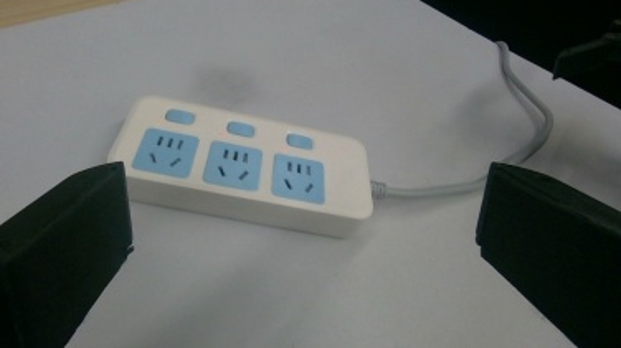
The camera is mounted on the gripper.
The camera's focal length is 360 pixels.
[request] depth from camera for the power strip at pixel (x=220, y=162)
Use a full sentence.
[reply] The z-distance from the camera to the power strip at pixel (x=220, y=162) is 22.9 centimeters.
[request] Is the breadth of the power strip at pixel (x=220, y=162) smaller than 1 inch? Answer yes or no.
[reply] No
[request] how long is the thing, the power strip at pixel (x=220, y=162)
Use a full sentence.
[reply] At full length, the power strip at pixel (x=220, y=162) measures close to 16.7 centimeters.
